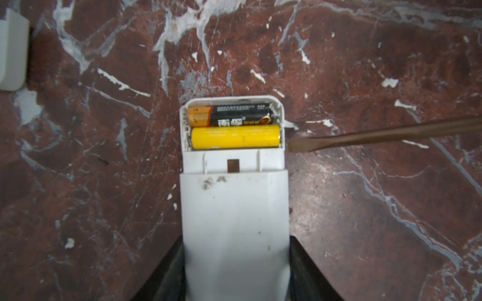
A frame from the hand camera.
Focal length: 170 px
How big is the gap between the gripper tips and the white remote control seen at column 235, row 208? About 28 mm
